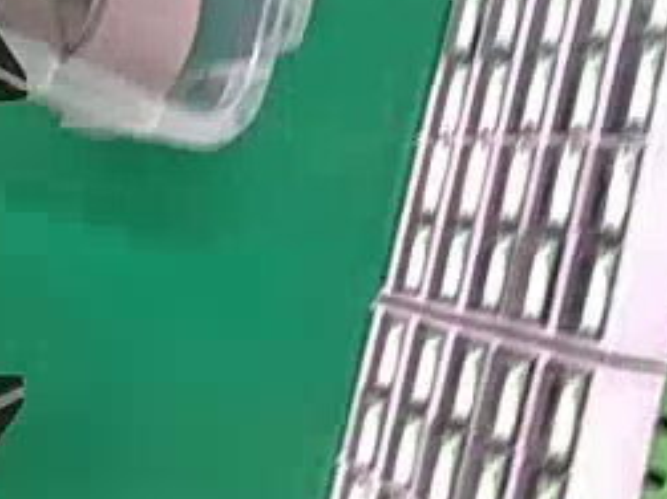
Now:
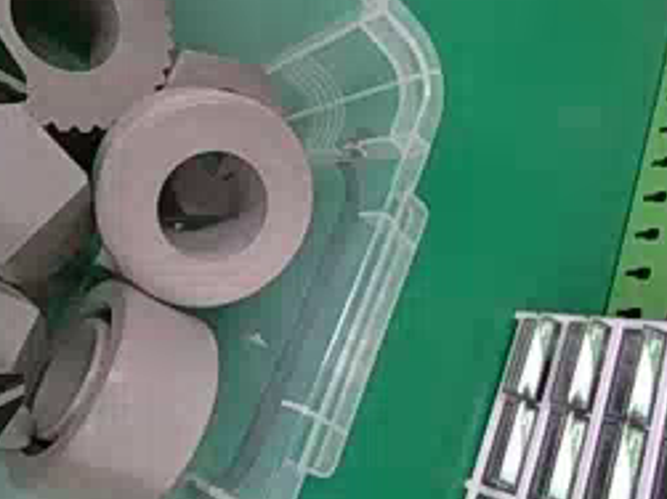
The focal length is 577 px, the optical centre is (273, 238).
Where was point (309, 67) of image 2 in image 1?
out of view
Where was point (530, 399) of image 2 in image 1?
[466, 54]
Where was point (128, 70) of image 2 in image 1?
out of view
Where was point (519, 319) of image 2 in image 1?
out of view
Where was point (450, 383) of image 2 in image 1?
[397, 56]
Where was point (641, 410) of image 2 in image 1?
[553, 39]
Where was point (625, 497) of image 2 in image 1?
[539, 109]
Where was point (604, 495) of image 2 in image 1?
[523, 112]
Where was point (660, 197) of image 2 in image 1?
out of view
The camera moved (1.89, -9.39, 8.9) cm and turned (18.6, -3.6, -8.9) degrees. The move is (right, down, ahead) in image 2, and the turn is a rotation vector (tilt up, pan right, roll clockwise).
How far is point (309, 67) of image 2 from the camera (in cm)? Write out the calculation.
Same point in image 1: out of view, so can't triangulate
Depth by eye ≈ 31.3 cm
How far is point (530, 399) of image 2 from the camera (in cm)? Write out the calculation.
Same point in image 1: (466, 54)
Lens distortion: small
With the camera's turn undone = (466, 54) rotated by (-18.6, 3.6, 8.9) degrees = (510, 278)
Shift in y = 278 - 399 = -121 px
Pixels from centre = 278 - 238 = 40 px
Depth = (focal length · move down - pixels from centre · move ahead) / shift = (577 · (-9.39) - 40 · 8.9) / (-121) = (-5418.03 - 356) / (-121) = -5774.03 / (-121) = 47.7 cm
